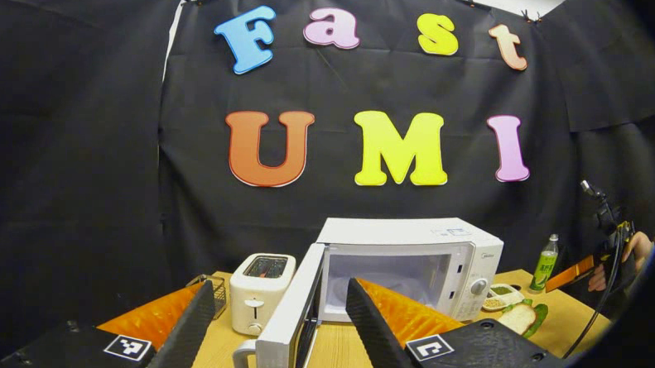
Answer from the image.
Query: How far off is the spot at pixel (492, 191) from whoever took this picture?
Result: The spot at pixel (492, 191) sits about 92.5 cm away.
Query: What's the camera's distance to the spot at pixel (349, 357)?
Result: Roughly 42.5 cm.
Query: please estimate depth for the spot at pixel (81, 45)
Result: It's about 44.4 cm away.
